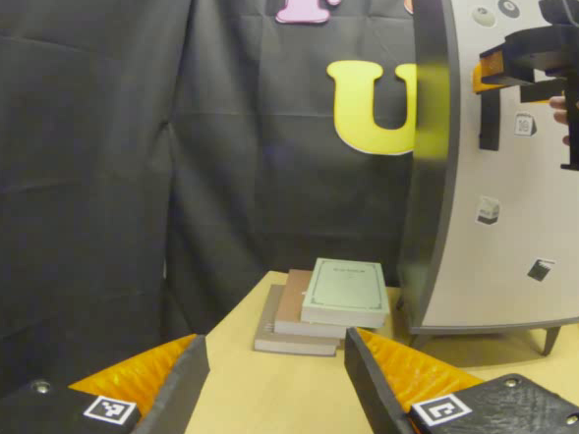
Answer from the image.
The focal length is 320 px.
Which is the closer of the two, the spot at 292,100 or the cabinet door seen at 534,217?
The cabinet door seen at 534,217.
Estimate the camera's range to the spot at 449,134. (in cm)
42.6cm or so.
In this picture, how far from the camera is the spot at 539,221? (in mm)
Roughly 416mm.
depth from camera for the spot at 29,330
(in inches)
22.6in or so.
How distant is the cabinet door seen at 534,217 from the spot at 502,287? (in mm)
Close to 151mm.
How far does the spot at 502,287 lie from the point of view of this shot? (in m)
About 0.462m from the camera.
